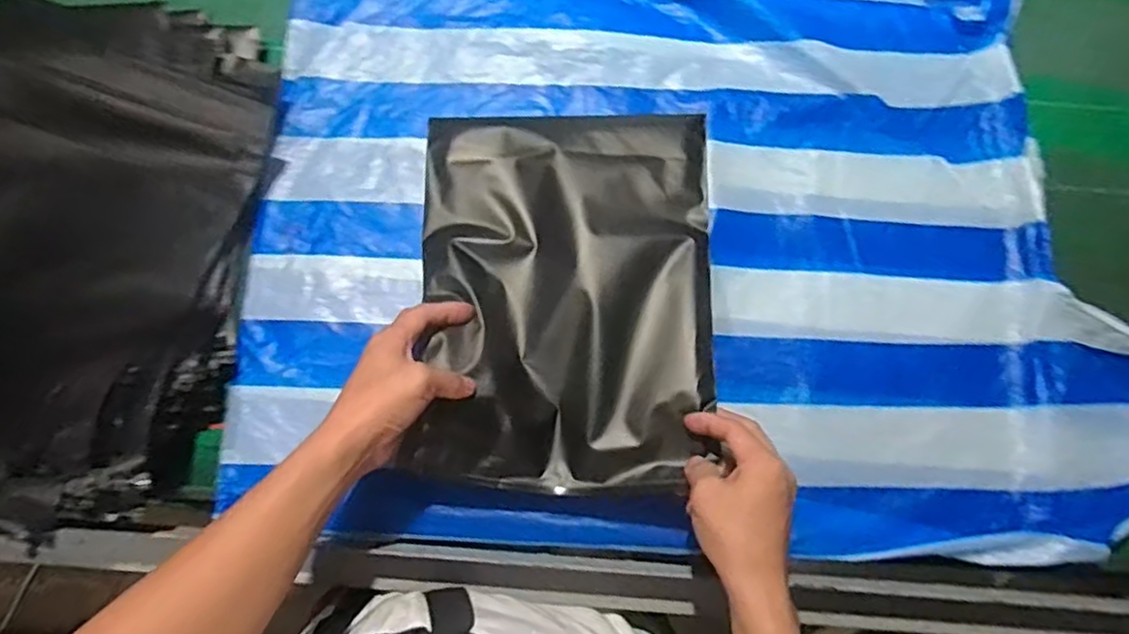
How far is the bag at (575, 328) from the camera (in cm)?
58.4
